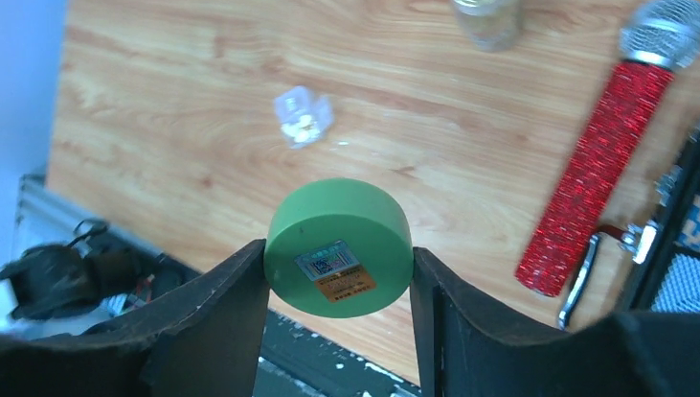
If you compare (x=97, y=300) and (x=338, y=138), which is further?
(x=97, y=300)

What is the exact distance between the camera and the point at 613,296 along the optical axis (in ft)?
1.088

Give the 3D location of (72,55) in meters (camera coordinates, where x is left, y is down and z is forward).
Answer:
(0.429, -0.221, 0.637)

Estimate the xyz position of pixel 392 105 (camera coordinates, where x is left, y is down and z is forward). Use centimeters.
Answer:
(-4.2, -9.2, 40.9)

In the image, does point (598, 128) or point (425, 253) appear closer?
point (425, 253)

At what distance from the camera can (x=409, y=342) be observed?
1.358 feet

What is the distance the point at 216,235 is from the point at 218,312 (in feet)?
1.485

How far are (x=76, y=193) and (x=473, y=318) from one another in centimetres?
73.3

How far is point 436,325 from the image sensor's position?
9.2 centimetres

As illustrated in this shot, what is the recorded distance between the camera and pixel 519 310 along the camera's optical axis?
1.200 feet

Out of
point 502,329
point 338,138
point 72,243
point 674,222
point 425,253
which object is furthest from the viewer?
point 72,243

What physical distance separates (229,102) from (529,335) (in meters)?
0.489

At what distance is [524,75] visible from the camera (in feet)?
1.161

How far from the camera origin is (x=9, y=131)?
2.215 feet

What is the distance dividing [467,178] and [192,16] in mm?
400

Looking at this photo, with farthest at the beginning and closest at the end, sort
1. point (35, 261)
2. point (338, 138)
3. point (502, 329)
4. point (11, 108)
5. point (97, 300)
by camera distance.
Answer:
point (11, 108)
point (97, 300)
point (35, 261)
point (338, 138)
point (502, 329)

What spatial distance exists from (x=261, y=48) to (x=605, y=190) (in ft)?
1.243

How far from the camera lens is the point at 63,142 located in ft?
2.156

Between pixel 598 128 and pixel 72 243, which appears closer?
pixel 598 128

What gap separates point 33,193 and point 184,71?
1.315 ft

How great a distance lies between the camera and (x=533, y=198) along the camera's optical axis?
13.99 inches

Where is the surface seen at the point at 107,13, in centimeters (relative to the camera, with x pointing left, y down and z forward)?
(34.9, -26.6, 59.3)

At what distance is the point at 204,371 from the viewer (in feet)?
0.278
